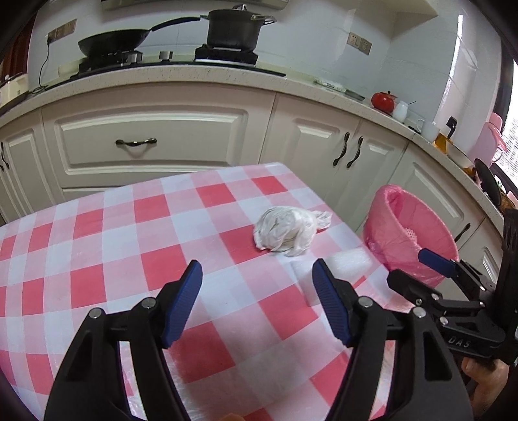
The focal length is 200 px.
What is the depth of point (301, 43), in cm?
75.2
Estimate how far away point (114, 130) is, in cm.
41.0
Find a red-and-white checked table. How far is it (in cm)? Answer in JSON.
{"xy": [129, 245], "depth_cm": 22.8}
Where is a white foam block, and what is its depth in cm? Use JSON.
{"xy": [343, 270], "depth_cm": 17.5}
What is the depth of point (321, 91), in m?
0.43
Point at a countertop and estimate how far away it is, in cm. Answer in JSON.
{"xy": [226, 74], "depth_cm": 37.2}
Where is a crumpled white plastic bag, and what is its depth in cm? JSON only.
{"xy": [287, 233], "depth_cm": 23.7}
